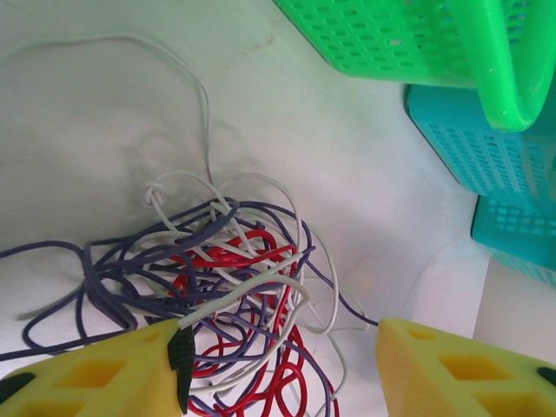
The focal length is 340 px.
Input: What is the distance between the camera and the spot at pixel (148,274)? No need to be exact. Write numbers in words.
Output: Twelve centimetres
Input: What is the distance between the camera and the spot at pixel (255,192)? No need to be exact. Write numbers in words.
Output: Seventeen centimetres
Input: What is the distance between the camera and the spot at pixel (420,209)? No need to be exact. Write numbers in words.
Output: Thirty-two centimetres
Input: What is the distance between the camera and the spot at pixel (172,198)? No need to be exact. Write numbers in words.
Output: Fourteen centimetres
